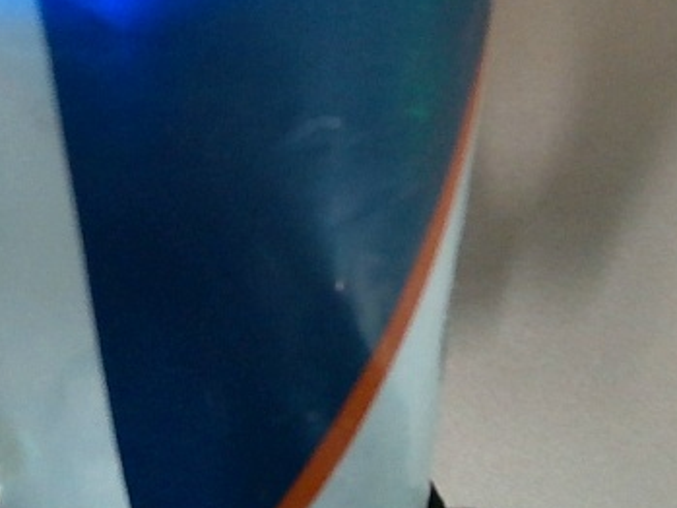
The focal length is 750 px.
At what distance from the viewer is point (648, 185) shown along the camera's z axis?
0.143m

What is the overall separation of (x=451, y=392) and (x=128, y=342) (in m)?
0.117

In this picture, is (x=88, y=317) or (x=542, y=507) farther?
(x=542, y=507)

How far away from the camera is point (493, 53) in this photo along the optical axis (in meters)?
0.127

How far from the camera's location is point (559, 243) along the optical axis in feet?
0.491

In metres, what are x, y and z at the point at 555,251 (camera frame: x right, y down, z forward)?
(0.042, -0.001, 0.151)

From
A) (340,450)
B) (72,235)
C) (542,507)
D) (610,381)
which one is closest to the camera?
(72,235)

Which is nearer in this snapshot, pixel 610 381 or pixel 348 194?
pixel 348 194

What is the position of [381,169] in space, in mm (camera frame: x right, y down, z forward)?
(4, -7, 66)

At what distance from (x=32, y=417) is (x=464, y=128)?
0.084 metres

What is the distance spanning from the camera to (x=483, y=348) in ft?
0.537

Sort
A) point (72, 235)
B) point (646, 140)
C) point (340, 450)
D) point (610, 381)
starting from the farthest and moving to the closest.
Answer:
point (610, 381) → point (646, 140) → point (340, 450) → point (72, 235)

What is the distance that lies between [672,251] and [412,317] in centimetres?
9.3

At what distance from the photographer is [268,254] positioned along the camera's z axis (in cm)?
6.3

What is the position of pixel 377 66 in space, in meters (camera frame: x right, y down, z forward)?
(0.003, -0.015, 0.060)

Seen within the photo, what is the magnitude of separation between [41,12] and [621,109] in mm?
110

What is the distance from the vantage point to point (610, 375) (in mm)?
170

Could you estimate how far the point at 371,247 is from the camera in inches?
2.72

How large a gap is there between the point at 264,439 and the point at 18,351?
0.025m

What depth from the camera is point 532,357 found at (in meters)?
0.166

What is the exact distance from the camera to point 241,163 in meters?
0.058

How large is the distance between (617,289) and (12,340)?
4.91 inches

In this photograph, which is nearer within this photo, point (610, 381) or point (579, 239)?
point (579, 239)
